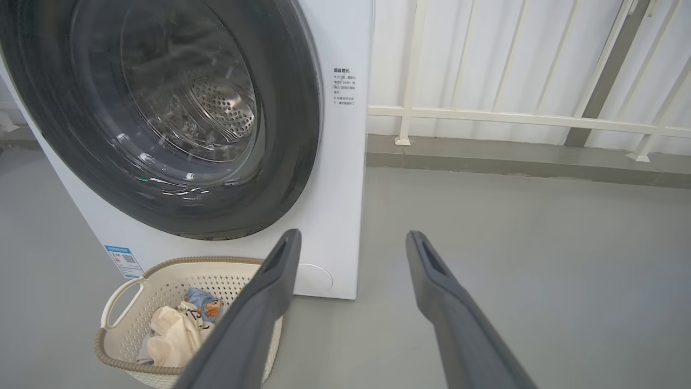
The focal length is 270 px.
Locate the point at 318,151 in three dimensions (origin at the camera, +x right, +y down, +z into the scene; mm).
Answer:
(-37, -62, 403)

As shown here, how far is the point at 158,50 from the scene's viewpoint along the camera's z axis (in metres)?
0.40

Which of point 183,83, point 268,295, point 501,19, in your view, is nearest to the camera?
point 268,295

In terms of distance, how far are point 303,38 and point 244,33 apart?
0.07 meters

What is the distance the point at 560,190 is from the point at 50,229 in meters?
1.80

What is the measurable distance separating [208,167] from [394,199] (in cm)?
66.5

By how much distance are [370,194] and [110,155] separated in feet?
2.46

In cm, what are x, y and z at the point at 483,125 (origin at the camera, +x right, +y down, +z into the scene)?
(67.3, -32.5, 128.4)

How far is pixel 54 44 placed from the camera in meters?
0.35

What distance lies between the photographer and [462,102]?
46.07 inches

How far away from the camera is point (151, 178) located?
17.58 inches

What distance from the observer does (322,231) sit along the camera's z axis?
1.593ft

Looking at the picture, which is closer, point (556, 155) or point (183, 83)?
point (183, 83)

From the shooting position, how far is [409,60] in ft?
3.45

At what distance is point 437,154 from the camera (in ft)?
3.84

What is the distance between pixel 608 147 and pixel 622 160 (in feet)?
0.46

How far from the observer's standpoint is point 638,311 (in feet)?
1.88

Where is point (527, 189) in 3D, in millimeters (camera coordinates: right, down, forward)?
(732, -14, 1055)

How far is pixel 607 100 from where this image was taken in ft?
3.65

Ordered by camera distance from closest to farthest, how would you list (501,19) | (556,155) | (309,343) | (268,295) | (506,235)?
(268,295) → (309,343) → (506,235) → (501,19) → (556,155)

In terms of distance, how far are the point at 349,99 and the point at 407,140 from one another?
3.002ft

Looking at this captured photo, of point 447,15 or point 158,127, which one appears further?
point 447,15

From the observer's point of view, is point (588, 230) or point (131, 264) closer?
point (131, 264)
